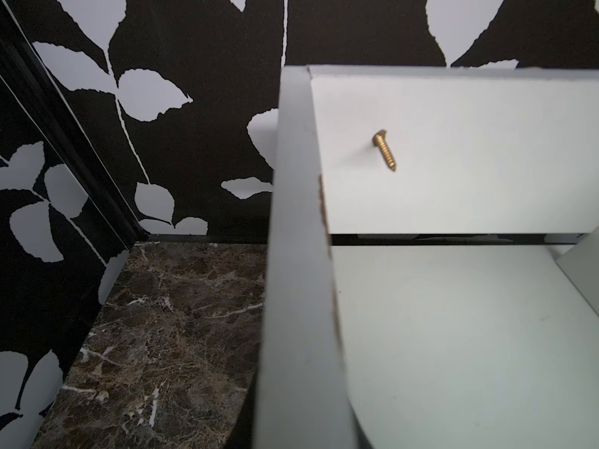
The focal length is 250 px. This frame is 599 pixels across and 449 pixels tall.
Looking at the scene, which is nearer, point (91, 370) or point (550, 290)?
point (550, 290)

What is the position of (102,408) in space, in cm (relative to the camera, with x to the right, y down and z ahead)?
(-25.2, 22.1, 32.5)

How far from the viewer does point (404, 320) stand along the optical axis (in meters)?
0.140

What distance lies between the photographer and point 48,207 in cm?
34.8

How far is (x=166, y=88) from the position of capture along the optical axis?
0.321m

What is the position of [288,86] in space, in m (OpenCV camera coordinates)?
(-0.004, -0.045, 0.087)

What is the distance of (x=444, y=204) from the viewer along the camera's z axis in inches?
5.43

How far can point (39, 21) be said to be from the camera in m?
0.272

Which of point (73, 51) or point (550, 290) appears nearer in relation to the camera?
point (550, 290)

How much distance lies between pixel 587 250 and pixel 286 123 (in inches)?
8.39

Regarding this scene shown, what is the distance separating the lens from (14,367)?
1.026 ft

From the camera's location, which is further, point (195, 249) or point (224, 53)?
point (195, 249)

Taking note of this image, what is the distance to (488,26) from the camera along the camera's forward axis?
274 mm

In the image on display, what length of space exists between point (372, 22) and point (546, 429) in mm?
333

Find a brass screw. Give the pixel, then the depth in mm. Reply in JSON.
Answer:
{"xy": [384, 150], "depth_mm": 105}

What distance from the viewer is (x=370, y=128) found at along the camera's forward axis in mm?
104

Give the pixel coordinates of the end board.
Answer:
[302,311]

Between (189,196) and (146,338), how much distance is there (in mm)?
223

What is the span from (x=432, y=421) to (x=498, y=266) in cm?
10.2
